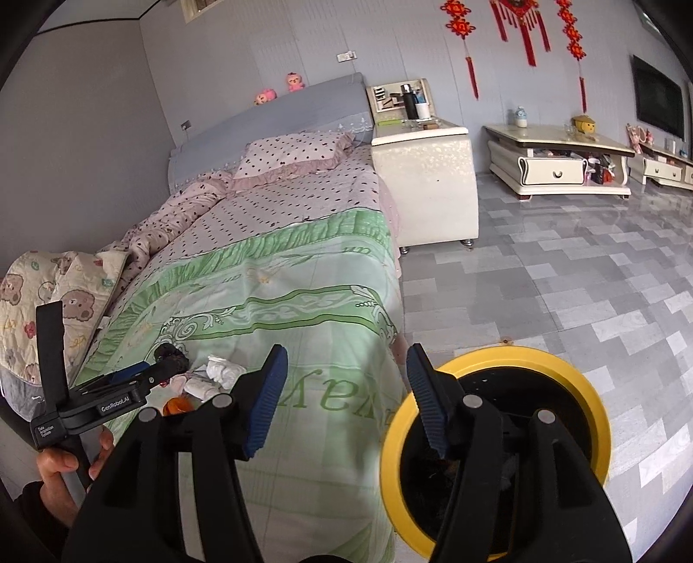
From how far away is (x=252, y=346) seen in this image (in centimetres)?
44.9

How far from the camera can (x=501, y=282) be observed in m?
1.026

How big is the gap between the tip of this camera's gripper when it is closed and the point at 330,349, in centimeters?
27.5

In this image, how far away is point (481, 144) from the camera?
188.5cm

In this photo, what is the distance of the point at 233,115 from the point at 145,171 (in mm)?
996

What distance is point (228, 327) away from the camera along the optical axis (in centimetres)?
52.0

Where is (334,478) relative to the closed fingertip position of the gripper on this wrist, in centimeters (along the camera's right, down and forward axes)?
(-1.6, 19.1, 11.7)

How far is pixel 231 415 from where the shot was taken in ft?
0.237

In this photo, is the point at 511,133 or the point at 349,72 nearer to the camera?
the point at 511,133

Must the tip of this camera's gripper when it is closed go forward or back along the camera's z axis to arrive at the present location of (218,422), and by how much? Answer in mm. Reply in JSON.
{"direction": "back", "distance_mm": 63}

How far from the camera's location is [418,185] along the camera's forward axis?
1.117 metres

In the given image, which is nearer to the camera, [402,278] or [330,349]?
[330,349]

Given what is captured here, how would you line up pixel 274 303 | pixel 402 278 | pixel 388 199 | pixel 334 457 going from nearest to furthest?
pixel 334 457, pixel 274 303, pixel 388 199, pixel 402 278

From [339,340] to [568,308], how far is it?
0.986 m

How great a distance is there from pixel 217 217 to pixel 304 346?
3.987ft

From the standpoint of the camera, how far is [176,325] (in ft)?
1.945

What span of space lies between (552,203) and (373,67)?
1.717 m

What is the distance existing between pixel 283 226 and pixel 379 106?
55.63 inches

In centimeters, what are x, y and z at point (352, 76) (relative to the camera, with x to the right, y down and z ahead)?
(3.9, -158.4, 160.8)

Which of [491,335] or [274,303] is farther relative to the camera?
[491,335]

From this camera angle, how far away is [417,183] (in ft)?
3.647

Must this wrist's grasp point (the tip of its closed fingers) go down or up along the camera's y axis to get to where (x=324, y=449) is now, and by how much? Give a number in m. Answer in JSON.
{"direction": "down", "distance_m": 0.167}

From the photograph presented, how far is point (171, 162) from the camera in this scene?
2.058m

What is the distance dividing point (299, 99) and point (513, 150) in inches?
64.40

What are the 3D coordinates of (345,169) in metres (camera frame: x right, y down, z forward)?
(-0.012, -0.571, 1.275)

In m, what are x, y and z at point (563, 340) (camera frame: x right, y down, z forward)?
(0.778, 0.214, 0.707)

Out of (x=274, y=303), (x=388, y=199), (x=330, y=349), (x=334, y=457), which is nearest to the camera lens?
(x=334, y=457)
